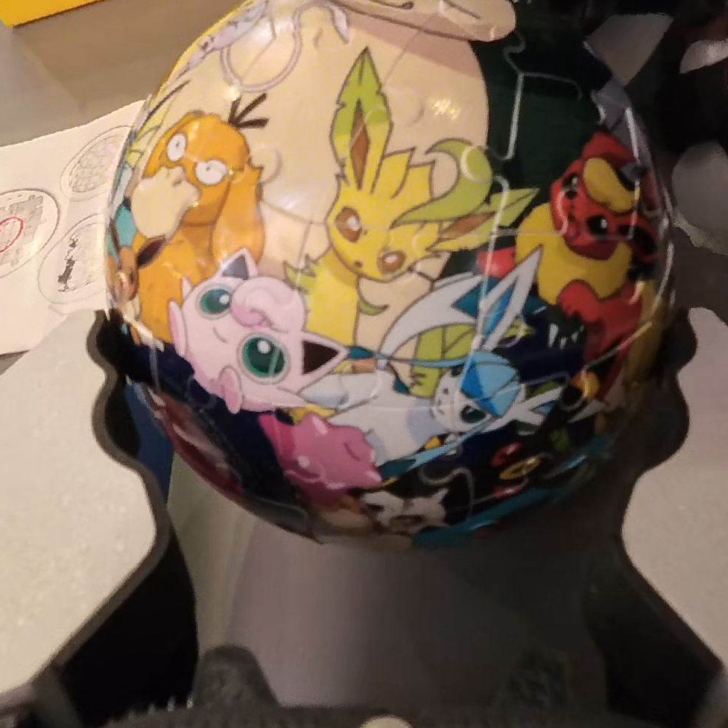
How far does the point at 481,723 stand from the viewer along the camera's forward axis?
0.052 metres

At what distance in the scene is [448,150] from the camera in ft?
0.284

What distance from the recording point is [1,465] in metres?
0.085

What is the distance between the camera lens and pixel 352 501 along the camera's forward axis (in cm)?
10.5

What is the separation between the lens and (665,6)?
158 millimetres

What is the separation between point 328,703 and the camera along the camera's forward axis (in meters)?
0.169

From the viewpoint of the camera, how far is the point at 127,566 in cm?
7.1

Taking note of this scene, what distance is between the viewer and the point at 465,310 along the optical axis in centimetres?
8.8
